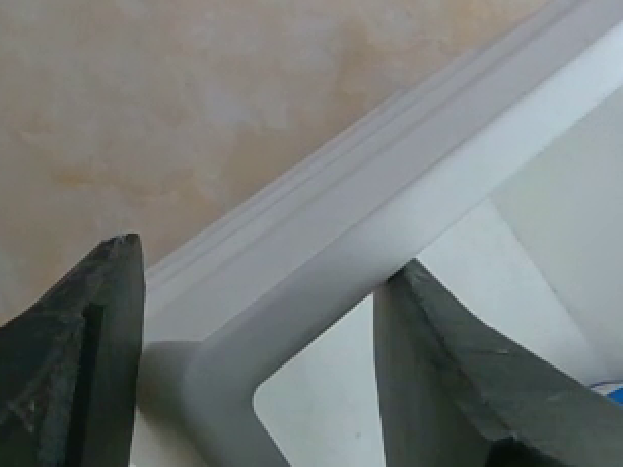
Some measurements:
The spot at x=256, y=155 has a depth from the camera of 16 inches.
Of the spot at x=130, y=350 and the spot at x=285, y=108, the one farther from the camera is the spot at x=285, y=108.
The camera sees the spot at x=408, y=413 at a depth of 5 inches.
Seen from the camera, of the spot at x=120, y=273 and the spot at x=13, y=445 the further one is the spot at x=120, y=273.
